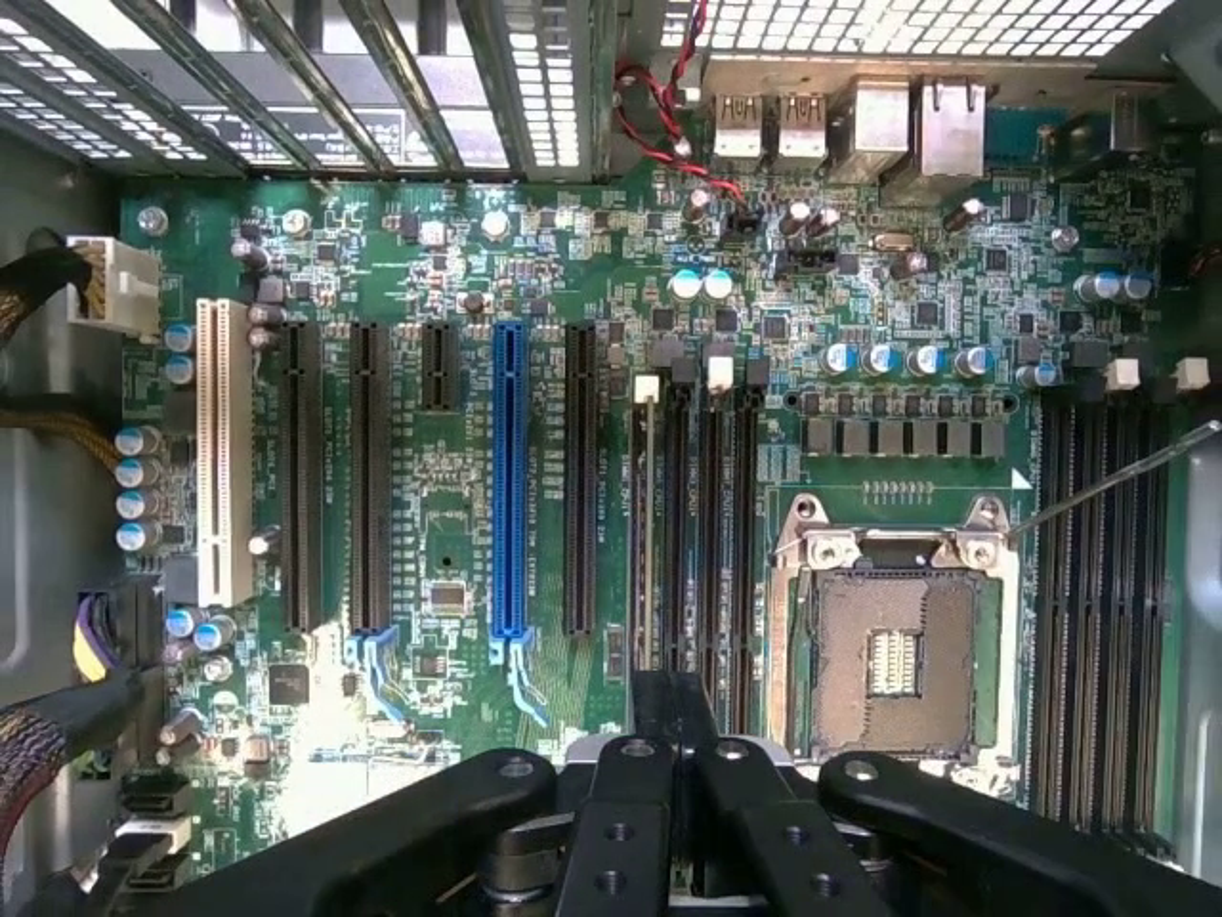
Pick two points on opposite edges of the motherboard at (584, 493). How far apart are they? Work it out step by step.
Real span ~ 30.1 cm
Endpoints: (122, 530), (1146, 450)
Apparent span = sqrt((1146 - 122)**2 + (530 - 450)**2) = 1027 px
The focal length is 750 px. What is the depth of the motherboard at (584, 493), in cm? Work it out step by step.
Distance from the camera = focal length * real span / apparent span = 750 * 30.1 / 1027 = 22.0 cm
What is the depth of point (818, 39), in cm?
17.5
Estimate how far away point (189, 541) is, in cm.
22.1
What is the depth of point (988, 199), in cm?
22.2
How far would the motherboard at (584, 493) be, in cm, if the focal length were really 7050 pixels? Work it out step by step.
Distance from the camera = focal length * real span / apparent span = 7050 * 30.1 / 1027 = 206.6 cm
